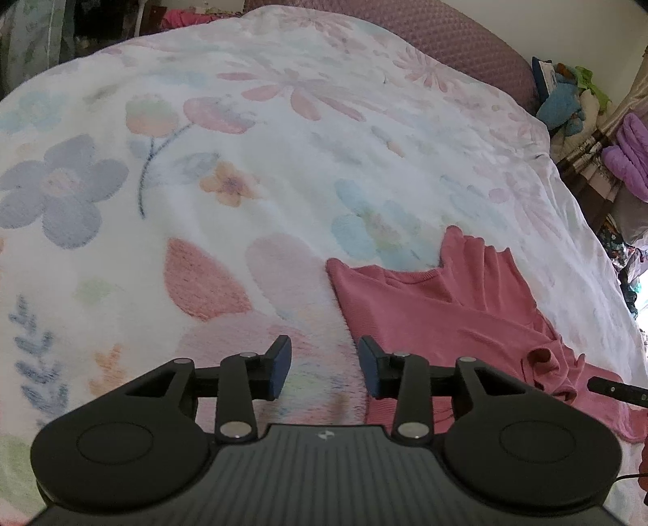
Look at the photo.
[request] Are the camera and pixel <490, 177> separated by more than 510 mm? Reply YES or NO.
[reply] YES
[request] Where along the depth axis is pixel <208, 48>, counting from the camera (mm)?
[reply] approximately 624 mm
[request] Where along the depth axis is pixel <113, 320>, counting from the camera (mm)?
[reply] approximately 179 mm
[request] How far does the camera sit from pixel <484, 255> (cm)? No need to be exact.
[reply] approximately 37 cm
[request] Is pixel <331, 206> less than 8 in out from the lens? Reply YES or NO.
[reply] NO
